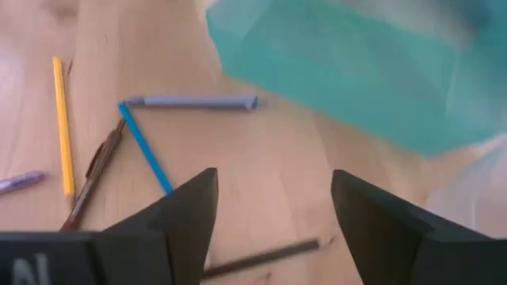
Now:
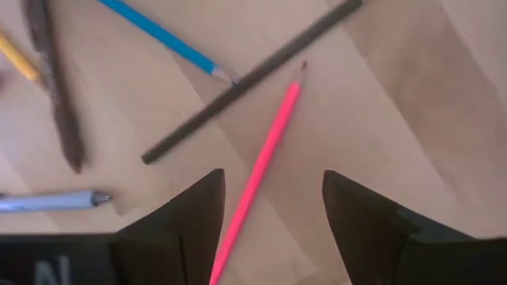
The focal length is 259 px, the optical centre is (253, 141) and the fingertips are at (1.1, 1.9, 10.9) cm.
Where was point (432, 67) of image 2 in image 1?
out of view
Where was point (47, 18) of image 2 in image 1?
[109, 161]
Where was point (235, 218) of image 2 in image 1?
out of view
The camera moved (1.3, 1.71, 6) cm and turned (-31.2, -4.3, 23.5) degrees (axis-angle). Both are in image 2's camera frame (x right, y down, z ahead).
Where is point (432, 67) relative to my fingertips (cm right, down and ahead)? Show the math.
Same point in image 1: out of view, so can't triangulate
Estimated depth ≈ 13.9 cm
Right of the camera ≈ 9.8 cm
Down from the camera ≈ -4.0 cm
Offset = (right, down, depth) - fingertips = (9.8, -4.0, 13.9) - (1.1, 1.9, 10.9) = (8.7, -5.9, 3.0) cm
Would the fingertips close on that exact spot? no
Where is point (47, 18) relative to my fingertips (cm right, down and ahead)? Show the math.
Same point in image 1: (109, 161)
Lens distortion: small
Without the rotation = (109, 161) rotated by (31.2, 4.3, -23.5) degrees = (118, 74)
Shift in x = 118 - 47 = 71 px
Pixels from centre = 118 - 253 = -135 px
Depth = (focal length × move right - pixels from centre × move ahead) / shift = (259 × 1.3 - (-135) × 6) / 71 = (336.7 - (-810)) / 71 = 1146.7 / 71 = 16.2 cm
Right of the camera ≈ -13.1 cm
Down from the camera ≈ -7.8 cm
Offset = (right, down, depth) - fingertips = (-13.1, -7.8, 16.2) - (1.1, 1.9, 10.9) = (-14.2, -9.7, 5.3) cm
Would the fingertips close on that exact spot? no
